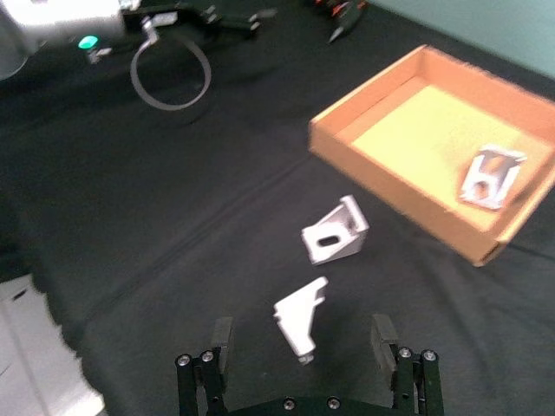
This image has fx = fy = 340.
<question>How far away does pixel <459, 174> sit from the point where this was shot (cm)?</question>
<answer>34.7</answer>
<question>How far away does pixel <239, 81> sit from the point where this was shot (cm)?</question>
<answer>44.0</answer>
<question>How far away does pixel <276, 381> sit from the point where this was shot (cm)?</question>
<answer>24.0</answer>
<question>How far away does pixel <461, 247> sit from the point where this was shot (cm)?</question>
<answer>28.9</answer>
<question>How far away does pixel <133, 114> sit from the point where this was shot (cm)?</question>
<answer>40.1</answer>
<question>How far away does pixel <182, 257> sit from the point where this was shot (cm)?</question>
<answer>29.5</answer>
